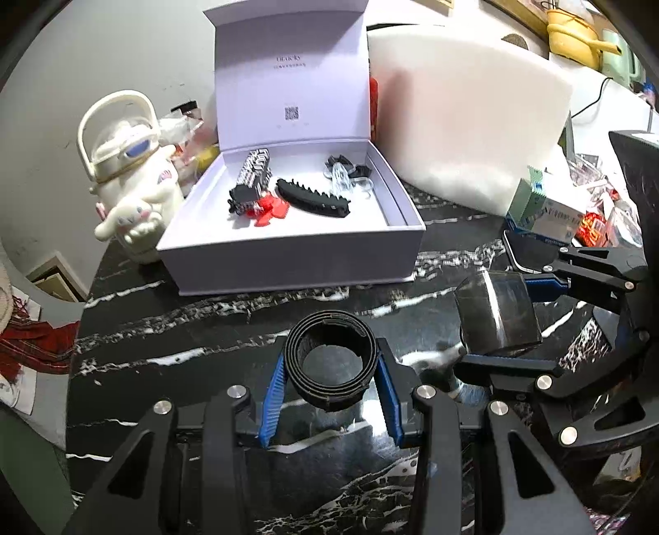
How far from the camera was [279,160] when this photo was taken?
341mm

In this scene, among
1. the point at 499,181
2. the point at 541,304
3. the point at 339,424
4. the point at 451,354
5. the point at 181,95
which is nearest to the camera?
the point at 339,424

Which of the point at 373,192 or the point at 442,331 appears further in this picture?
the point at 373,192

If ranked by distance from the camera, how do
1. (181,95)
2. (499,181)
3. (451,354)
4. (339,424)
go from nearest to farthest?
(339,424), (451,354), (499,181), (181,95)

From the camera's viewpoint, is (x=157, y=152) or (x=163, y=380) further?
(x=157, y=152)

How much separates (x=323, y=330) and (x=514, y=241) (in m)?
0.283

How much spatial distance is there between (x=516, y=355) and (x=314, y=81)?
379 mm

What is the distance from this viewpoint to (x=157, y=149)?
0.625 ft

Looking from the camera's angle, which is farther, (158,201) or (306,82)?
(306,82)

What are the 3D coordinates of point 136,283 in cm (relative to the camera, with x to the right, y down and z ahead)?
(-22.1, 0.6, 23.0)

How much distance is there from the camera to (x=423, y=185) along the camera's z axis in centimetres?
33.2

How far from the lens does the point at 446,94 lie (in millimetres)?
231

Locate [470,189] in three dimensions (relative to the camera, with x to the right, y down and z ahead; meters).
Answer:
(0.198, -0.124, 0.295)

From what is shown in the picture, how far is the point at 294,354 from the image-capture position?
0.102 m

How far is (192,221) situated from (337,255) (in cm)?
16.6

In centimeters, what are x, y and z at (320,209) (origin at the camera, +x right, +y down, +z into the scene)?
(-0.9, -8.0, 28.9)

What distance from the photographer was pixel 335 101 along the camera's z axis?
11.54 inches

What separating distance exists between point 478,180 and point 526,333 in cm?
26.7

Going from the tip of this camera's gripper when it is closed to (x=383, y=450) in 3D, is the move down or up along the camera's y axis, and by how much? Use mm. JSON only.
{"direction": "down", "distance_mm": 75}

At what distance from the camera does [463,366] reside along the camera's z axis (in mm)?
105

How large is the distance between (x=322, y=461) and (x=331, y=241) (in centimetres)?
15.3

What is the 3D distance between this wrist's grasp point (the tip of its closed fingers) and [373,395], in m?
0.061

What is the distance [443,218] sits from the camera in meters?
0.294

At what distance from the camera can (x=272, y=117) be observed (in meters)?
0.300

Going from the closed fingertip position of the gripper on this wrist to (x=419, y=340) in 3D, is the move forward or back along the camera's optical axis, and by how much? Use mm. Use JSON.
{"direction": "forward", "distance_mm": 54}

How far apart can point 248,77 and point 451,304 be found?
1.264 feet

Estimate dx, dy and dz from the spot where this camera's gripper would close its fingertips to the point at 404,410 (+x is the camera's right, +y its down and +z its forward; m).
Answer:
(0.025, 0.009, -0.058)
